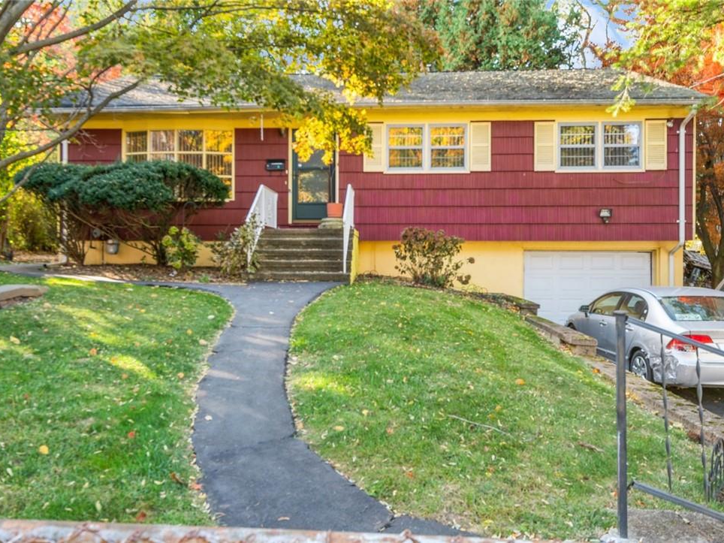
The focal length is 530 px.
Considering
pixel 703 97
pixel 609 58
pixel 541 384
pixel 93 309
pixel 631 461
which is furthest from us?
pixel 609 58

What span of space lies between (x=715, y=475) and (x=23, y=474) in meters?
4.36

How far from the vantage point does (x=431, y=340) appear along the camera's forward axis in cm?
641

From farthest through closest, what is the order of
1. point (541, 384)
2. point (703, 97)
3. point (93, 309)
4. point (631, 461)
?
point (703, 97)
point (93, 309)
point (541, 384)
point (631, 461)

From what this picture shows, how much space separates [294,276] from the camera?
1038 cm

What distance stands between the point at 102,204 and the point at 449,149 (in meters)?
7.77

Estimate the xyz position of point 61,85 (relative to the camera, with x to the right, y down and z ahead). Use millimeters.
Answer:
(-3556, -2198, 6219)

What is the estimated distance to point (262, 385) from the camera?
4.94 meters

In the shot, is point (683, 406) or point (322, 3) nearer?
point (683, 406)

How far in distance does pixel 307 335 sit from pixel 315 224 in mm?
7120

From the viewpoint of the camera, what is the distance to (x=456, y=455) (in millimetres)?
3762

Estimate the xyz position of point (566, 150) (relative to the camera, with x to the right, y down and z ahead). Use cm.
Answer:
(484, -286, 1267)

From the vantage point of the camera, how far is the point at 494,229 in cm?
1276

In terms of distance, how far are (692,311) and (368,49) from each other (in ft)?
19.0

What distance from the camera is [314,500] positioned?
3145mm

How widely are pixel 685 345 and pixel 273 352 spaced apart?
5.04 m

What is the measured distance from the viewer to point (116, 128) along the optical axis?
12952mm

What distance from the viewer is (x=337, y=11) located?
24.4 ft

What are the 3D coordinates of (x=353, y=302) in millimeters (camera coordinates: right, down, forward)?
(-133, 468, 8054)

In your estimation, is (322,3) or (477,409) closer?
(477,409)

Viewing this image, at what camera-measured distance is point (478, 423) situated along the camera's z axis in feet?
14.1

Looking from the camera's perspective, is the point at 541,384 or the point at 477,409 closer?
the point at 477,409

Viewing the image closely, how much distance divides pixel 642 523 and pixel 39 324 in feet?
19.0
